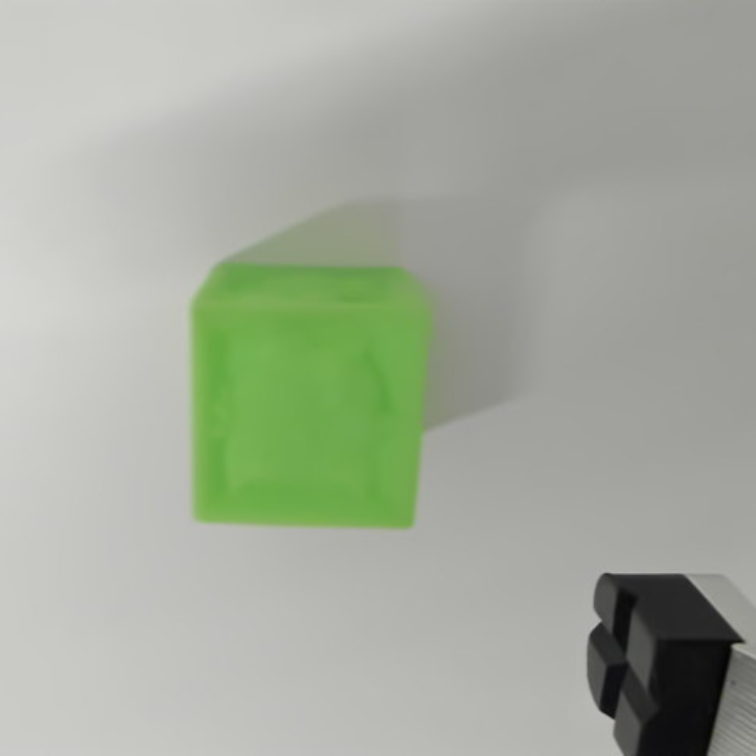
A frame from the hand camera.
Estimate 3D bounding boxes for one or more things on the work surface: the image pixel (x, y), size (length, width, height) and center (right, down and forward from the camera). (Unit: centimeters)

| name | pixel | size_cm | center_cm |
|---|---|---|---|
| green cube | [309, 381] | [5.5, 5.3, 5.2] | [-1.7, 0.2, 20.4] |

